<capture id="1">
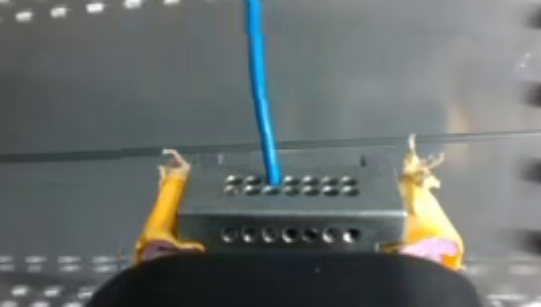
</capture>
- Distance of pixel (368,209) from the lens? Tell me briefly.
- Looking through the camera, pixel (368,209) is about 10.9cm away.
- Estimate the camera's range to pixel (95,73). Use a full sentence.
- Relative to the camera, pixel (95,73) sits at a depth of 29.6cm.
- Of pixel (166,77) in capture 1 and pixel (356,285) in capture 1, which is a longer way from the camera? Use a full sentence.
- Comparing pixel (356,285) in capture 1 and pixel (166,77) in capture 1, the more distant object is pixel (166,77) in capture 1.
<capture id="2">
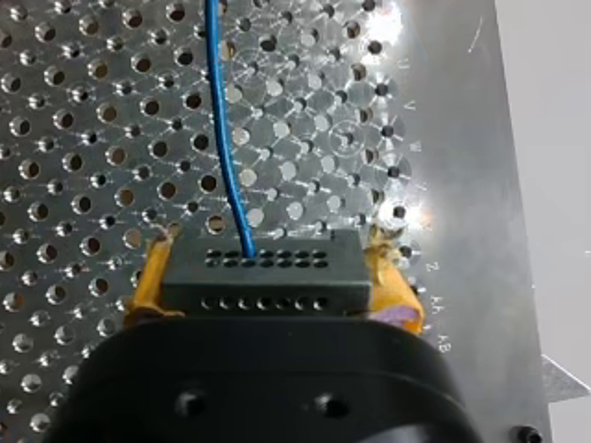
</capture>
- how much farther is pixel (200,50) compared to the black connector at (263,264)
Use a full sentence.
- From the viewpoint, pixel (200,50) is farther than the black connector at (263,264) by approximately 14.7cm.
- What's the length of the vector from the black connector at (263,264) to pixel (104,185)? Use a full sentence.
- The straight-line distance between the black connector at (263,264) and pixel (104,185) is 17.0cm.
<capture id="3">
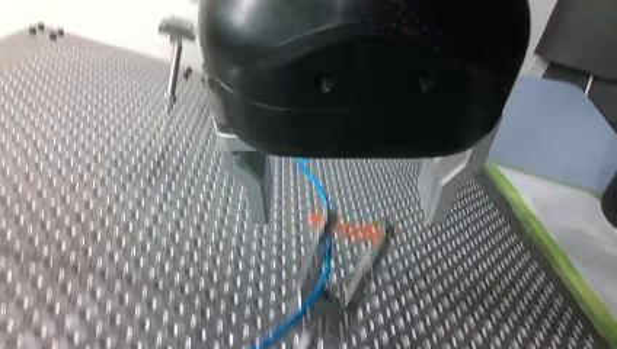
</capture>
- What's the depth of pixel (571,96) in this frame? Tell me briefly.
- From the lens, pixel (571,96) is about 128.6cm away.
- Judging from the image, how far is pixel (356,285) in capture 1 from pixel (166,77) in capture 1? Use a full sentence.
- distance from pixel (356,285) in capture 1 to pixel (166,77) in capture 1 is roughly 22.1cm
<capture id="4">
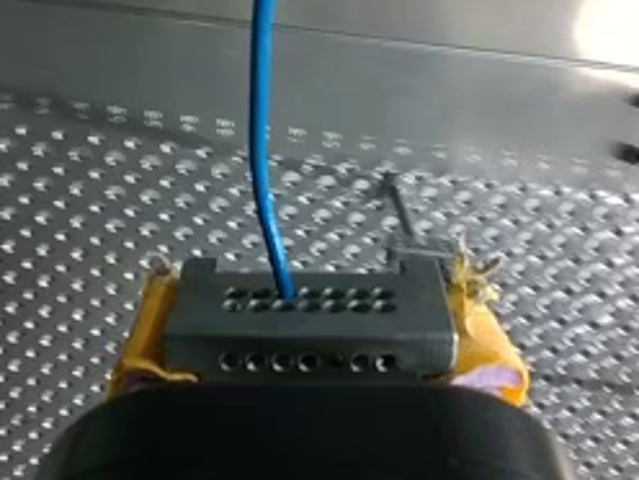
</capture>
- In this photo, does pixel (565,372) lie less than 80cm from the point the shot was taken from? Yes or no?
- Yes
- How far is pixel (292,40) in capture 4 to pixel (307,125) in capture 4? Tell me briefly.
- Straight-line distance, pixel (292,40) in capture 4 to pixel (307,125) in capture 4: 4.6cm.
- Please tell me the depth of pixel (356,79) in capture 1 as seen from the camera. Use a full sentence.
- The distance between the lens and pixel (356,79) in capture 1 is 25.9cm.
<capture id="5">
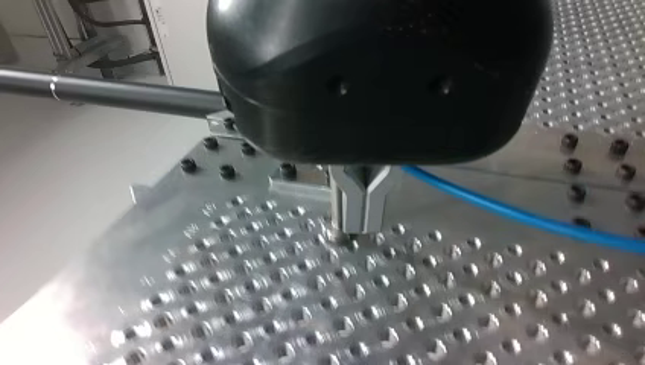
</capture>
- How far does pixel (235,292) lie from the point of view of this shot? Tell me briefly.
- The distance from the camera to pixel (235,292) is 22.6cm.
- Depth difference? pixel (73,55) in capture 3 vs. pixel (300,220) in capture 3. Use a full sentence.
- Seen from the camera, pixel (73,55) in capture 3 lies further off than pixel (300,220) in capture 3 by about 18.8cm.
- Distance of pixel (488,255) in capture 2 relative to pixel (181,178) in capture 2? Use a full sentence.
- The segment joining pixel (181,178) in capture 2 and pixel (488,255) in capture 2 has a length of 15.8cm.
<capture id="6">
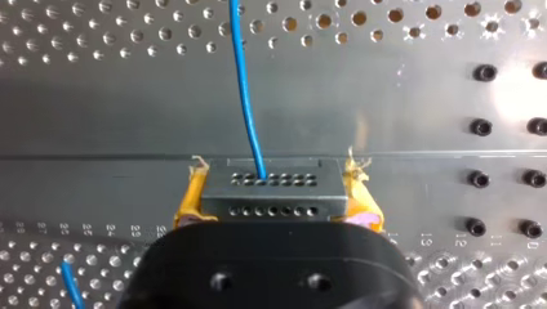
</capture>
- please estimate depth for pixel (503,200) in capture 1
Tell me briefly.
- From the lens, pixel (503,200) in capture 1 is about 24.8cm away.
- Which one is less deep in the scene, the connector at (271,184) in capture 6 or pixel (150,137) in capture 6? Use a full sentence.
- In the comparison between the connector at (271,184) in capture 6 and pixel (150,137) in capture 6, the closer to the camera is the connector at (271,184) in capture 6.
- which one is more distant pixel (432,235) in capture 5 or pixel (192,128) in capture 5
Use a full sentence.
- Checking pixel (432,235) in capture 5 against pixel (192,128) in capture 5, the farther from the camera turns out to be pixel (192,128) in capture 5.
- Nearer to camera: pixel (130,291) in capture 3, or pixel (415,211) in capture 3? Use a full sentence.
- Looking at pixel (130,291) in capture 3 and pixel (415,211) in capture 3, what sits nearer the lens is pixel (130,291) in capture 3.
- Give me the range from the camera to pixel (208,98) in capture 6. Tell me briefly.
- Pixel (208,98) in capture 6 sits 25.0cm from the camera.
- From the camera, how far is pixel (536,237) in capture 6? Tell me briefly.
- Pixel (536,237) in capture 6 sits 22.7cm from the camera.
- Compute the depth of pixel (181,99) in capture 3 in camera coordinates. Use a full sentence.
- Seen from the camera, pixel (181,99) in capture 3 lies at a depth of 66.7cm.
